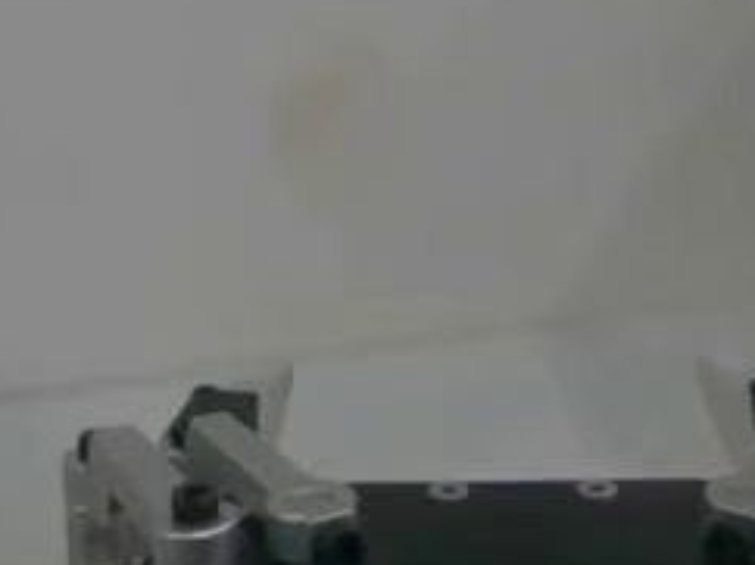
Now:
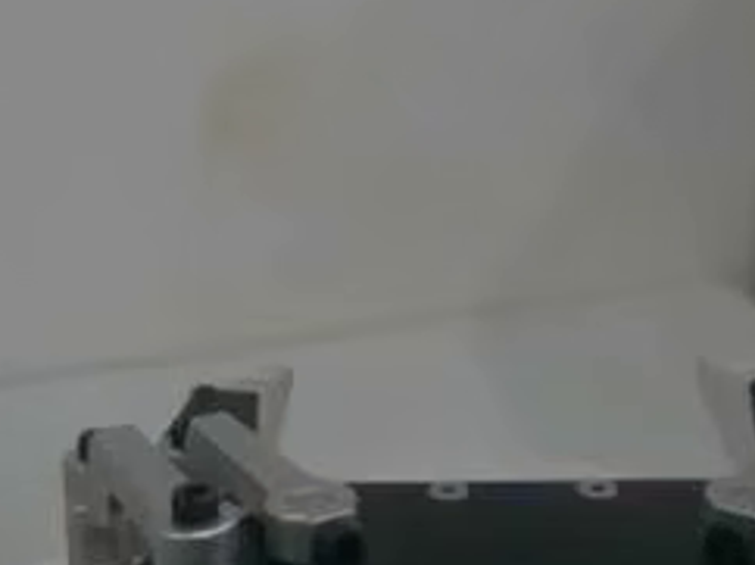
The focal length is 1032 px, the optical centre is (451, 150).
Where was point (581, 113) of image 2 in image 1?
[653, 125]
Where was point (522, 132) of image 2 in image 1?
[593, 144]
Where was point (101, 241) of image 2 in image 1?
[172, 250]
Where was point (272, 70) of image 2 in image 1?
[344, 80]
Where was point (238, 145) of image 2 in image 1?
[309, 154]
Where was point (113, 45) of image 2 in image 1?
[187, 54]
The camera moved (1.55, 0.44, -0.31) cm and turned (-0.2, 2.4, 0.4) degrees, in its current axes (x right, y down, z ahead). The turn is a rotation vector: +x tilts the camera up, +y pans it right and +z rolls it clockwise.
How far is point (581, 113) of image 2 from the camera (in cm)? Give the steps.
Same point in image 1: (653, 125)
Lens distortion: small
With the camera's turn undone = (653, 125) rotated by (0.2, -2.4, -0.4) degrees = (608, 120)
Disparity in x = 608 − 581 = 27 px
Pixels from centre = 608 − 451 = 157 px
Depth = (focal length × move right − pixels from centre × move ahead) ÷ disparity = (1032 × 1.55 − 157 × (-0.31)) ÷ 27 = (1599.6 − (-48.67)) ÷ 27 = 1648.27 ÷ 27 = 61.0 cm
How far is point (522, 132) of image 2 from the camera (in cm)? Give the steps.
Same point in image 1: (593, 144)
Lens distortion: small
With the camera's turn undone = (593, 144) rotated by (0.2, -2.4, -0.4) degrees = (549, 140)
Disparity in x = 549 − 522 = 27 px
Pixels from centre = 549 − 451 = 98 px
Depth = (focal length × move right − pixels from centre × move ahead) ÷ disparity = (1032 × 1.55 − 98 × (-0.31)) ÷ 27 = (1599.6 − (-30.38)) ÷ 27 = 1629.98 ÷ 27 = 60.4 cm
